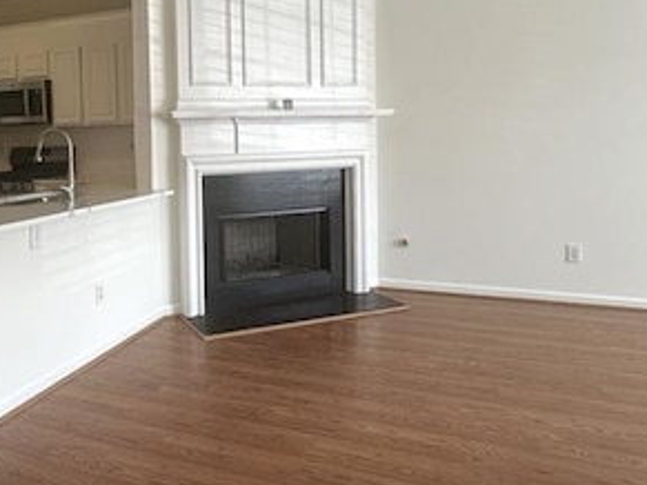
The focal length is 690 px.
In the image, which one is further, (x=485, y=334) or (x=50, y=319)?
(x=485, y=334)

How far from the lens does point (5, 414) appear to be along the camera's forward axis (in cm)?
289

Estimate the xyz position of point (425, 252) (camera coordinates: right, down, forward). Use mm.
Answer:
(758, 81, 5686)

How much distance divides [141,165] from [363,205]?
5.91 feet

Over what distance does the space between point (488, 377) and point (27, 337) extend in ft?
7.61

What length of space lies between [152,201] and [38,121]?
1777mm

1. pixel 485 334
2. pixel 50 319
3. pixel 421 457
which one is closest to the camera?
pixel 421 457

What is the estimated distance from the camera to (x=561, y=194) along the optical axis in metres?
5.34

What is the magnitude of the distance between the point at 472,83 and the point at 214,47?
6.47 feet

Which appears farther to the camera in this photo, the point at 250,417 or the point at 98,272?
the point at 98,272

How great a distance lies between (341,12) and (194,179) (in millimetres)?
1715

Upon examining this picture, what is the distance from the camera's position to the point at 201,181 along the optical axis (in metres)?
4.72

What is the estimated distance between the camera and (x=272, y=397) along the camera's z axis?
3.31 meters

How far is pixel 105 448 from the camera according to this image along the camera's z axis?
8.73 ft

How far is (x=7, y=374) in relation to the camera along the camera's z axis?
2.95 metres

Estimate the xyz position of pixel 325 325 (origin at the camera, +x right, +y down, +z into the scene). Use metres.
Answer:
(-0.01, 0.55, 4.62)

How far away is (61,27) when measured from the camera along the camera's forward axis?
17.7 feet

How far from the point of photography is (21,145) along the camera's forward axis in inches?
236

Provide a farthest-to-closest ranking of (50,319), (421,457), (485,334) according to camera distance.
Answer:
(485,334), (50,319), (421,457)

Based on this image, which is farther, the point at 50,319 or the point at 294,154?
the point at 294,154

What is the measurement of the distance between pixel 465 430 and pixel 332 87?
2969 millimetres

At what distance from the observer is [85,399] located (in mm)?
3165

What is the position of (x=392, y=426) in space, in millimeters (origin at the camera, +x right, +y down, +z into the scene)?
(271, 780, 3035)
